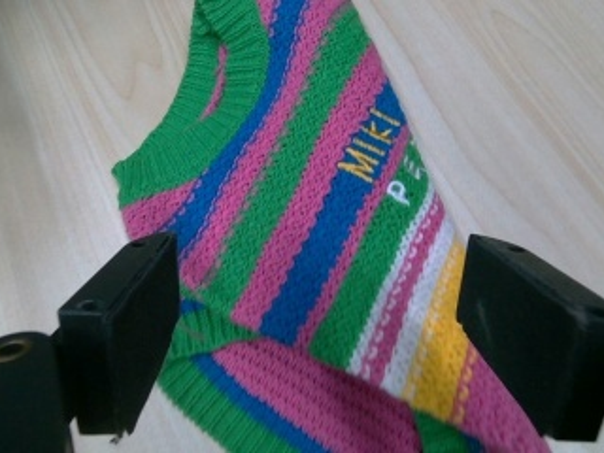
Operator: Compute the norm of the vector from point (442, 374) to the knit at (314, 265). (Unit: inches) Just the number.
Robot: 2.2
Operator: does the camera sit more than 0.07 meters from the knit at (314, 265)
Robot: Yes.
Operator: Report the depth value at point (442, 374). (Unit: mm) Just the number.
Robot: 127
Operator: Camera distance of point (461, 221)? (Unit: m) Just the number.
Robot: 0.182
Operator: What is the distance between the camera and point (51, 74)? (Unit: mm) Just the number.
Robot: 210
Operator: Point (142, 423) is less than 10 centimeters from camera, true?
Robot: No.
